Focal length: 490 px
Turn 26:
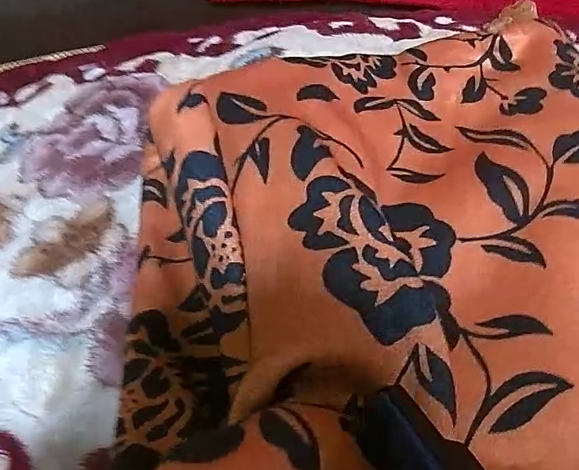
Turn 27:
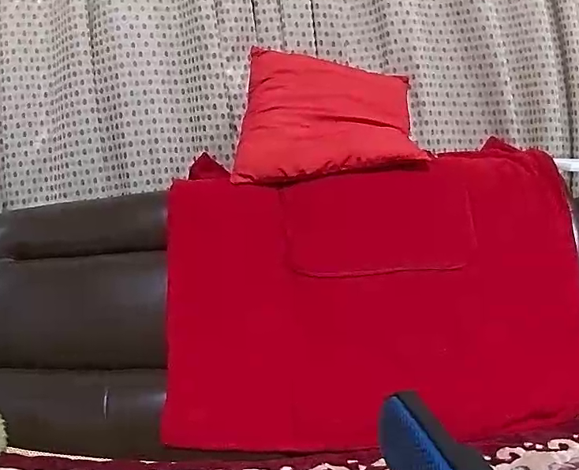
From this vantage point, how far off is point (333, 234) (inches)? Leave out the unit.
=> 37
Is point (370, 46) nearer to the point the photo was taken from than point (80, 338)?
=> no
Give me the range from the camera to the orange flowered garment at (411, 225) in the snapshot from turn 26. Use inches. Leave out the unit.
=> 6
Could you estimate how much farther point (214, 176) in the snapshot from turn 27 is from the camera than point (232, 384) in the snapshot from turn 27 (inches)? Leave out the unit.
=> 10
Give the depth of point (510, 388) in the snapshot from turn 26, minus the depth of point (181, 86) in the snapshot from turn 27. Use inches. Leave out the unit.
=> -38
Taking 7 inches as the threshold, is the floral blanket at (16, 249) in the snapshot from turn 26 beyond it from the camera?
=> yes
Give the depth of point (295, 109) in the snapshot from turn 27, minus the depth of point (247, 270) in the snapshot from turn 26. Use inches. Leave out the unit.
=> 36
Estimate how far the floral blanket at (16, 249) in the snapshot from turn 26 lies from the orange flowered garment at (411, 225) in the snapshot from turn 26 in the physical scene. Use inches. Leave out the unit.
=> 8
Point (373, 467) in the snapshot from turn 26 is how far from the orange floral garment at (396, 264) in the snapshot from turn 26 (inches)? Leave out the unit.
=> 2
